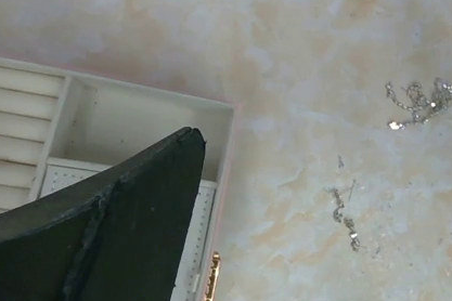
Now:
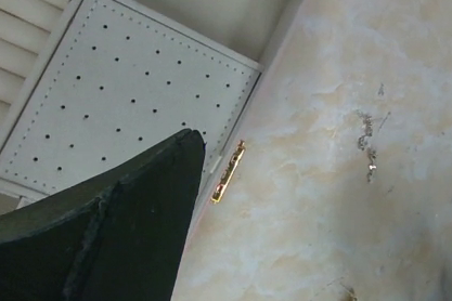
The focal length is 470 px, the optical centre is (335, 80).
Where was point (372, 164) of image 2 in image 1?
[352, 232]
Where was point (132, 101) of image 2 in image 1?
hidden
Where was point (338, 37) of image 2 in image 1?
[287, 128]
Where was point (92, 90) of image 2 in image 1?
hidden
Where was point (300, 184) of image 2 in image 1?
[292, 272]
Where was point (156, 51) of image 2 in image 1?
hidden
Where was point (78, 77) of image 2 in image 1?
hidden
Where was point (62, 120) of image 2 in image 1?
hidden
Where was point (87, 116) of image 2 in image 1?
hidden
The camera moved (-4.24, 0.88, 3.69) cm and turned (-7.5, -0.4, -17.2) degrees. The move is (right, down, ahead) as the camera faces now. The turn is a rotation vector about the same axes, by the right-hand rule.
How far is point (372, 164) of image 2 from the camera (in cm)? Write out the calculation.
Match in image 1: (352, 232)
Lens distortion: small
Without the rotation = (352, 232) rotated by (7.5, 0.4, 17.2) degrees = (319, 166)
Shift in x = 319 − 372 = -53 px
Pixels from centre = 319 − 335 = -16 px
Depth = (focal length × move right − pixels from centre × move ahead) ÷ shift = (470 × (-4.24) − (-16) × 3.69) ÷ (-53) = (-1992.8 − (-59.04)) ÷ (-53) = -1933.76 ÷ (-53) = 36.5 cm
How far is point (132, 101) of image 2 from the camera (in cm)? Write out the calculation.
Match in image 1: hidden, so can't triangulate
Depth ≈ 24.3 cm
